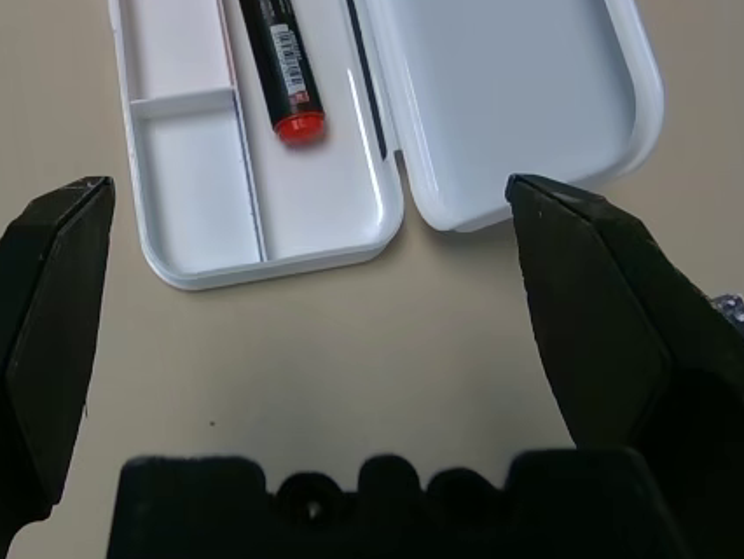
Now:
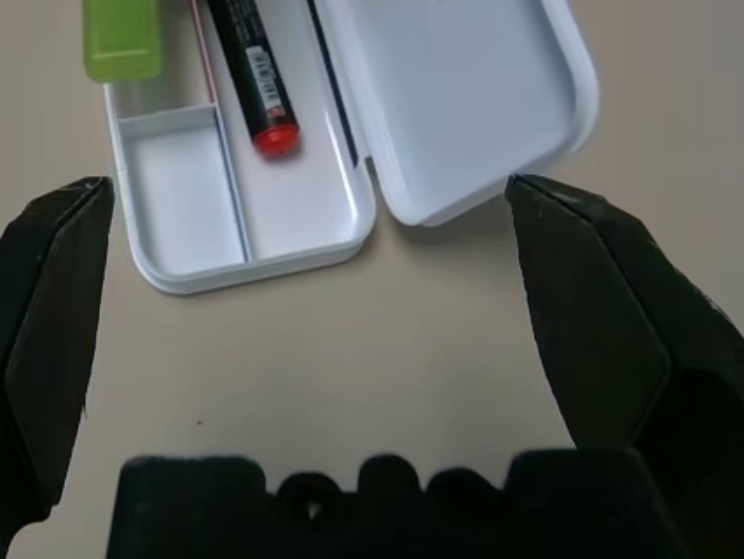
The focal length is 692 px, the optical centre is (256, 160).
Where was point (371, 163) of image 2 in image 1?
[400, 157]
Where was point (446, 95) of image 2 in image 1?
[488, 90]
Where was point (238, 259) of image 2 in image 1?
[254, 257]
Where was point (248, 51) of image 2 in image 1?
[273, 29]
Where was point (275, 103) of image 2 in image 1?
[299, 88]
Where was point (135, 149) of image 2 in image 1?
[148, 133]
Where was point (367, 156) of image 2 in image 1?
[397, 149]
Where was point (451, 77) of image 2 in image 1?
[495, 71]
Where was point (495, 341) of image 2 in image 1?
[528, 354]
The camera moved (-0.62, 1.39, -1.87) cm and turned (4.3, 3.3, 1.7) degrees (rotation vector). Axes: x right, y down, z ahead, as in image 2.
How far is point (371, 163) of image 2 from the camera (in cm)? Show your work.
Match in image 1: (400, 157)
Lens distortion: small
Without the rotation = (400, 157) rotated by (-4.3, -3.3, -1.7) degrees = (360, 205)
Disparity in y = 205 − 163 = 42 px
Pixels from centre = 205 − 160 = 45 px
Depth = (focal length × move down − pixels from centre × move ahead) / disparity = (692 × 1.39 − 45 × (-1.87)) / 42 = (961.88 − (-84.15)) / 42 = 1046.03 / 42 = 24.9 cm
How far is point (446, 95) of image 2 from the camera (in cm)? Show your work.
Match in image 1: (488, 90)
Lens distortion: small
Without the rotation = (488, 90) rotated by (-4.3, -3.3, -1.7) degrees = (442, 137)
Disparity in y = 137 − 95 = 42 px
Pixels from centre = 137 − 160 = -23 px
Depth = (focal length × move down − pixels from centre × move ahead) / disparity = (692 × 1.39 − (-23) × (-1.87)) / 42 = (961.88 − 43.01) / 42 = 918.87 / 42 = 21.9 cm
